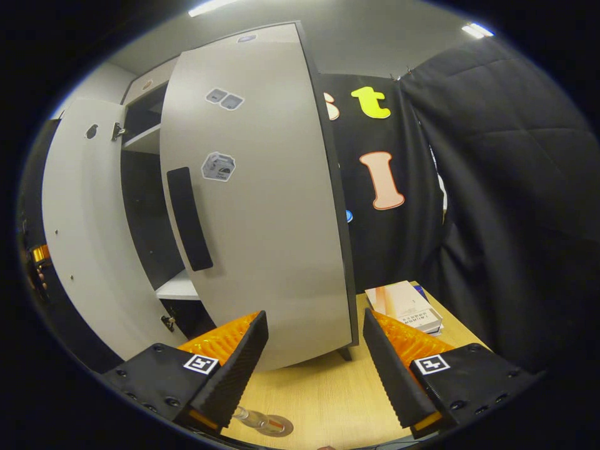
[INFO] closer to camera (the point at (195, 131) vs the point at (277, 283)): the point at (195, 131)
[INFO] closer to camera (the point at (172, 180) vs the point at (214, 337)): the point at (214, 337)
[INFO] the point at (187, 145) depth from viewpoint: 22.2 cm
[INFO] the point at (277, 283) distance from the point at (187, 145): 26.2 cm
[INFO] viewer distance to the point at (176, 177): 20.4 cm
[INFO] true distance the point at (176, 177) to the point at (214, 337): 20.4 cm
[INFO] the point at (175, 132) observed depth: 21.2 cm
